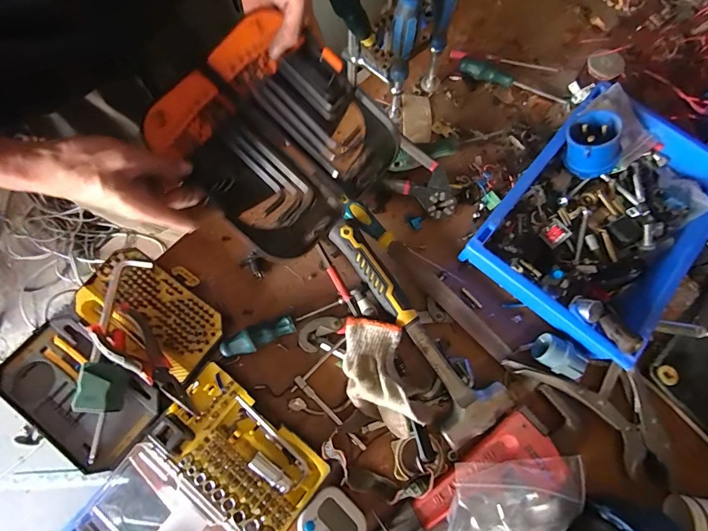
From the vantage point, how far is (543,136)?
569mm

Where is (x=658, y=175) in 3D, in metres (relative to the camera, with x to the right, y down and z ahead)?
(0.413, -0.122, 0.503)

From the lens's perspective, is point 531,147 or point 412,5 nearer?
point 412,5

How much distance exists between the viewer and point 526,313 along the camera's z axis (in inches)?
19.15

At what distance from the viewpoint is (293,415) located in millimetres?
450

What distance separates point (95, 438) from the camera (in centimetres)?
41.6

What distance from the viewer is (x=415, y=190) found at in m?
0.522

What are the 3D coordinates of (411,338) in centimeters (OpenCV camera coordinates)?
(7.1, 8.9, 45.5)

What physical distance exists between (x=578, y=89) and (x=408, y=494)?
2.057ft

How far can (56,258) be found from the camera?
1.204 m

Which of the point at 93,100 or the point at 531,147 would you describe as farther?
the point at 531,147

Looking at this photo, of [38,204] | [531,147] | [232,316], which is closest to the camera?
[232,316]

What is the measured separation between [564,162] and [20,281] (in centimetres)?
153.4

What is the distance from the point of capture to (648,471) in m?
0.435

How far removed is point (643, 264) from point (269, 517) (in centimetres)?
50.8

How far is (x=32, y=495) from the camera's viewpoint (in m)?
1.124

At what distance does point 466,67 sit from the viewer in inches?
23.09

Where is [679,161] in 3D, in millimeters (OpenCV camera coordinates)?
(433, -139, 494)

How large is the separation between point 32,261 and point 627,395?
1.590 metres

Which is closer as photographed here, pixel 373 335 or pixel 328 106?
pixel 328 106

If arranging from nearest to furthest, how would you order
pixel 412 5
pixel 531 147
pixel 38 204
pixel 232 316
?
pixel 412 5
pixel 232 316
pixel 531 147
pixel 38 204

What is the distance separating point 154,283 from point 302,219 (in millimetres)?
230

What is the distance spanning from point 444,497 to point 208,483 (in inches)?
10.31
